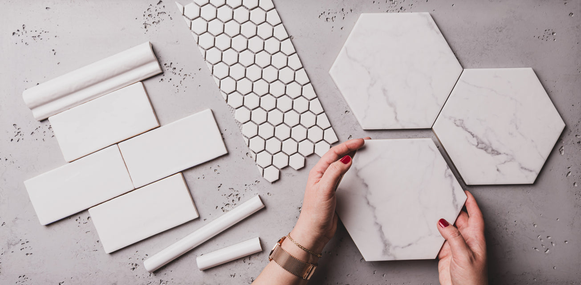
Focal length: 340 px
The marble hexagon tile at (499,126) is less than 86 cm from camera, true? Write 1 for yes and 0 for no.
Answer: 1
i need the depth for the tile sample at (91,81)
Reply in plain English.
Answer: The range from the camera to the tile sample at (91,81) is 48.2 cm.
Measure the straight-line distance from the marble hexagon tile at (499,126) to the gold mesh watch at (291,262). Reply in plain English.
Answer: The vector from the marble hexagon tile at (499,126) to the gold mesh watch at (291,262) has a length of 36.1 cm.
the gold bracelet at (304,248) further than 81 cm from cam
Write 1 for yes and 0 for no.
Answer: 0
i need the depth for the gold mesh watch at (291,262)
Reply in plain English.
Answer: In camera coordinates, the gold mesh watch at (291,262) has a depth of 45.7 cm.
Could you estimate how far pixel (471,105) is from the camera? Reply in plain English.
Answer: In this image, the depth of pixel (471,105) is roughly 49.6 cm.
